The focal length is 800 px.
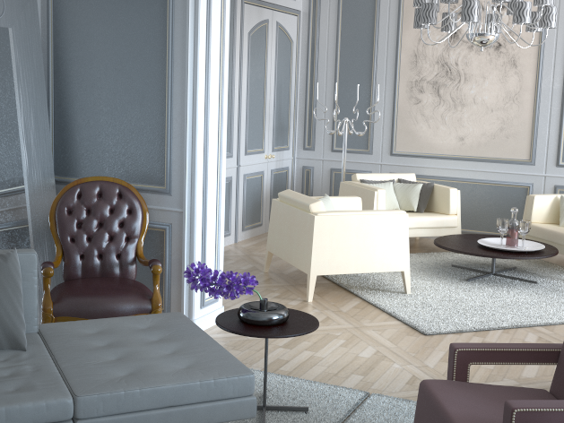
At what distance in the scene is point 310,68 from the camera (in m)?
7.65

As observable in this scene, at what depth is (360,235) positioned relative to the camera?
506 centimetres

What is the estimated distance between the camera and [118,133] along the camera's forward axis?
4.27m

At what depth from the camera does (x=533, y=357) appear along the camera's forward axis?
271 cm

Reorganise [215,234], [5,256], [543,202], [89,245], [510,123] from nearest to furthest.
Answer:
[5,256], [89,245], [215,234], [543,202], [510,123]

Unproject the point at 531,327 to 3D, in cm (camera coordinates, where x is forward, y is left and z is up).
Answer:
(461, -144, -67)

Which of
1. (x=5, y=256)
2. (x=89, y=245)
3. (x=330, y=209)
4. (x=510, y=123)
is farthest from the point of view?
(x=510, y=123)

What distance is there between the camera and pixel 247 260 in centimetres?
614

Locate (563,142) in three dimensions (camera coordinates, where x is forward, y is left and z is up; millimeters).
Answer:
(6774, -2389, 590)

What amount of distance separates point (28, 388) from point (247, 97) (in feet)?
15.1

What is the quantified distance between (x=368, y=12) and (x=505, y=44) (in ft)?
4.23

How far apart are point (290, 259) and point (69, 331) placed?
2.42m

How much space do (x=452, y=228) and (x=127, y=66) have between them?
3.39 meters

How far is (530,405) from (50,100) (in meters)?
3.19

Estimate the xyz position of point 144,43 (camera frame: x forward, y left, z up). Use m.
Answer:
(4.13, 0.72, 0.88)

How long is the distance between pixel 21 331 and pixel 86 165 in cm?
176

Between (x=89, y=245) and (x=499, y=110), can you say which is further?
(x=499, y=110)

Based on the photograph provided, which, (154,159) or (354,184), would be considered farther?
(354,184)

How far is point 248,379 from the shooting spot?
2633 mm

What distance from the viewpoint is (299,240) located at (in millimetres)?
5147

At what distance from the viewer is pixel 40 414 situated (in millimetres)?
2342

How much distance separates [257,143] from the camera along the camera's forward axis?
23.1 feet

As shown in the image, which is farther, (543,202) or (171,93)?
(543,202)
